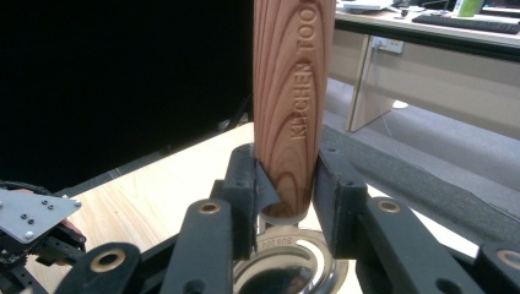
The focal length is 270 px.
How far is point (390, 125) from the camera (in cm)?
201.3
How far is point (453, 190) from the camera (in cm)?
145.5
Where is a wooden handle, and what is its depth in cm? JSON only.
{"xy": [293, 21], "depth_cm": 7.4}
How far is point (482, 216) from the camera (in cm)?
131.0
